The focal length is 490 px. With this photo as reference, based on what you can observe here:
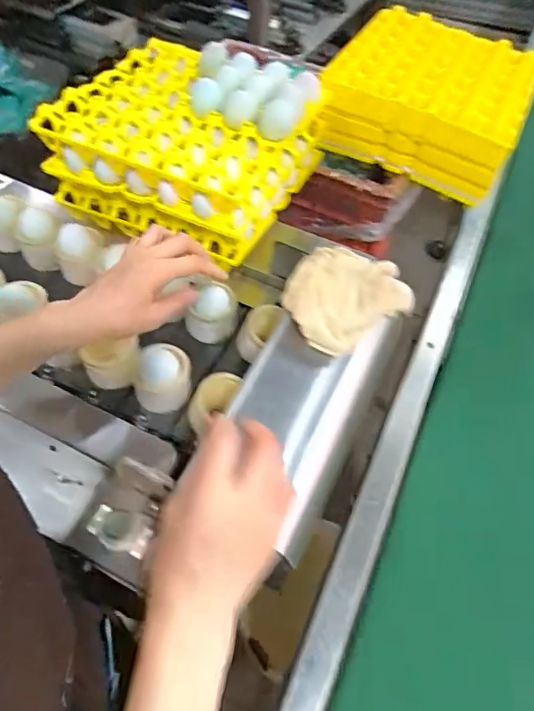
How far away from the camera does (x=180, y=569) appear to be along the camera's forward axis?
324 mm

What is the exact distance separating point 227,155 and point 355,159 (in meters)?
0.279

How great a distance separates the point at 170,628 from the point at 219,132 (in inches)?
21.38

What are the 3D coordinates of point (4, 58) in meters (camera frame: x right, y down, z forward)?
(-0.832, -0.943, 1.520)

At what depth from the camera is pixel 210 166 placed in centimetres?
55.8

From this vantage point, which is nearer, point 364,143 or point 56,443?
point 56,443

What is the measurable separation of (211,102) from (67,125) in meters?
0.188

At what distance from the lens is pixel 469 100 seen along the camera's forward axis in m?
0.689

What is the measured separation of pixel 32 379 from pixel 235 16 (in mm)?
1507

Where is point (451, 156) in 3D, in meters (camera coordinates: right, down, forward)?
(0.268, -0.289, 0.701)

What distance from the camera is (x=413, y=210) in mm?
2055

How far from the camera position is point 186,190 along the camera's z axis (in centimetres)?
56.4

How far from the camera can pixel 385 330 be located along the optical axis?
0.569 m

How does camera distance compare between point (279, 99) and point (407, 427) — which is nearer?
point (279, 99)

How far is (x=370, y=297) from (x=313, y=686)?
0.409 m

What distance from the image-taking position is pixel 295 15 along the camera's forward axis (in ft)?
5.277

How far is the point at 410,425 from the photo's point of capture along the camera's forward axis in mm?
713

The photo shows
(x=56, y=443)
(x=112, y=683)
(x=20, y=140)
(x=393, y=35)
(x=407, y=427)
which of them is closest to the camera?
(x=112, y=683)

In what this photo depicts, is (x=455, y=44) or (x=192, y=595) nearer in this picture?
(x=192, y=595)

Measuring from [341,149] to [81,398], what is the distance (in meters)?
0.551

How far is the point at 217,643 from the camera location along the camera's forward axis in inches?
12.87

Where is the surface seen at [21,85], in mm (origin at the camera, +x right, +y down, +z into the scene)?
(-801, -880, 1568)

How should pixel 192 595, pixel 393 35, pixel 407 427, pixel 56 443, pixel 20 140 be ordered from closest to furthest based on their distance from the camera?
1. pixel 192 595
2. pixel 56 443
3. pixel 407 427
4. pixel 393 35
5. pixel 20 140
